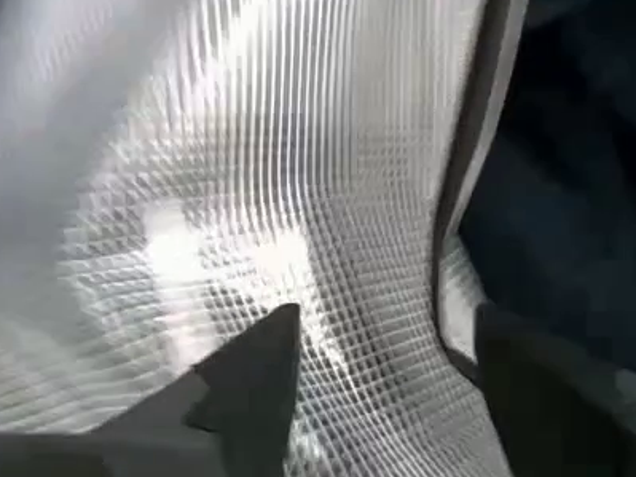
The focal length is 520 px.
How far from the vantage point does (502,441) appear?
90 mm

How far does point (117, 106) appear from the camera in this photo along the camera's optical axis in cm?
12.6

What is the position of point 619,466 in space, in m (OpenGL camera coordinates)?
(0.035, -0.027, -0.057)

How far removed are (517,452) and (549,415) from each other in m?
0.015

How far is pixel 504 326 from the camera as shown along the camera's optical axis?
0.296ft

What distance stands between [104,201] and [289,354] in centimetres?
6.5

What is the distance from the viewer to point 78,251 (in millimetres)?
125

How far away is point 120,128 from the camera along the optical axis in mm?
126

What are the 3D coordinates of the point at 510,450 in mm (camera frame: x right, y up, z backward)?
(33, -37, -87)

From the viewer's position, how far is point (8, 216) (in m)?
0.122

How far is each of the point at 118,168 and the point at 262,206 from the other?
3.6cm

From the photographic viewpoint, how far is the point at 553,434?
7.2cm

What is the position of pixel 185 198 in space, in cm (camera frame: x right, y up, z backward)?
(-3.3, 1.0, -13.3)

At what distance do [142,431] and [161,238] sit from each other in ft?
0.254

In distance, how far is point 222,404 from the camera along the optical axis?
65 millimetres

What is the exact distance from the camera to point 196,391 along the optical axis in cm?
6.9
